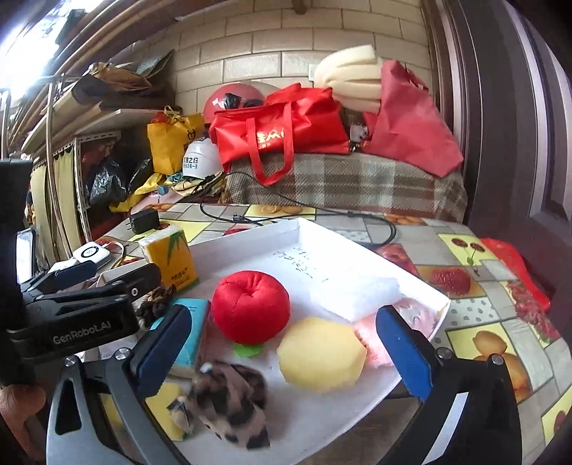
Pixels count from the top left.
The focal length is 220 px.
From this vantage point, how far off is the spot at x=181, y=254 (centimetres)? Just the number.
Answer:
22.3
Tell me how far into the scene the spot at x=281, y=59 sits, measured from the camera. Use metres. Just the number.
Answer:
0.699
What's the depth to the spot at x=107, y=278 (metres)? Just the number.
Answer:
0.199
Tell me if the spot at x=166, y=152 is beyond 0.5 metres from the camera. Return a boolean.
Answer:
True
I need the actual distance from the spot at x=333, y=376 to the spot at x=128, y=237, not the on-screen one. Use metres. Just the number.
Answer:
0.459
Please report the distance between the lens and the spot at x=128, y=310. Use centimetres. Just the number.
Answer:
8.5
